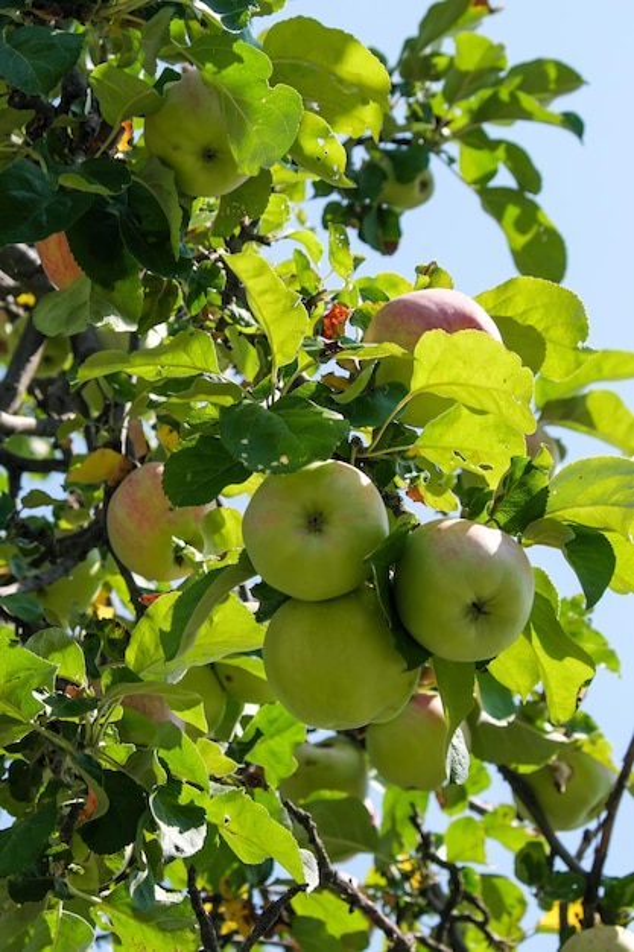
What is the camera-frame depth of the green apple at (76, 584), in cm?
199.2
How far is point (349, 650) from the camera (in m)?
1.37
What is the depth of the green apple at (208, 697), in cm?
164.7
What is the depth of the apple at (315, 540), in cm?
136.0
